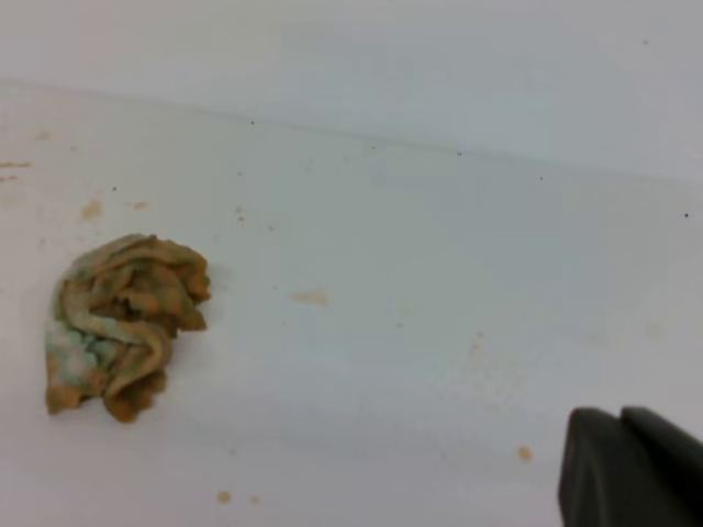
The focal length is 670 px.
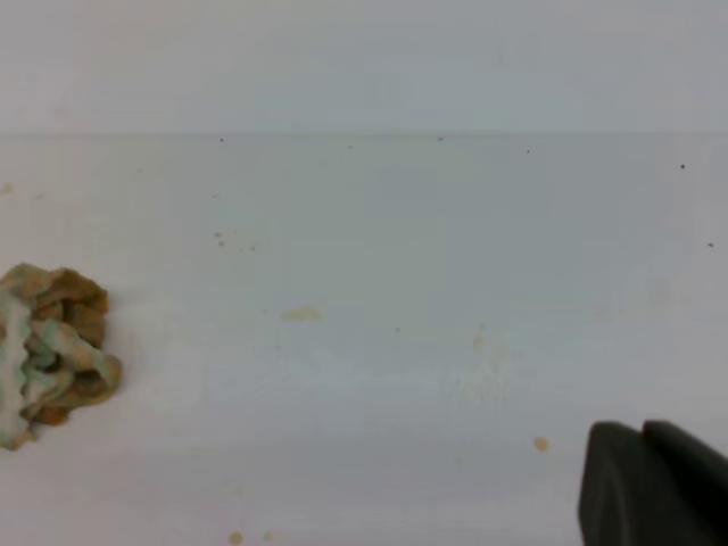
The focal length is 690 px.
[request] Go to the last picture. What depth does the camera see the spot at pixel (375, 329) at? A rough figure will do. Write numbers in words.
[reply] Four hundred three millimetres.
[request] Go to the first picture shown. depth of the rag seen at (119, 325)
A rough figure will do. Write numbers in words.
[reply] Three hundred twenty-five millimetres.
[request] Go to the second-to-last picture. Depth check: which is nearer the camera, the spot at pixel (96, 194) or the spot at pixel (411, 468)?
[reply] The spot at pixel (411, 468).
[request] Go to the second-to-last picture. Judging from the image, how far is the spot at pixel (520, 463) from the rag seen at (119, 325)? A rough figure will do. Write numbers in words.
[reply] Two hundred ten millimetres.
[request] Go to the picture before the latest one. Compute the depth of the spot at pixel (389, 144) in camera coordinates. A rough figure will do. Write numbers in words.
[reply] Five hundred eighty-seven millimetres.
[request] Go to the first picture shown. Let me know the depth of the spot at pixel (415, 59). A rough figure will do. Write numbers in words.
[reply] Five hundred fifty-six millimetres.
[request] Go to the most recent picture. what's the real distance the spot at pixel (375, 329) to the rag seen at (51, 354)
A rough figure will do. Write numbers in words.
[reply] One hundred seventy-two millimetres.
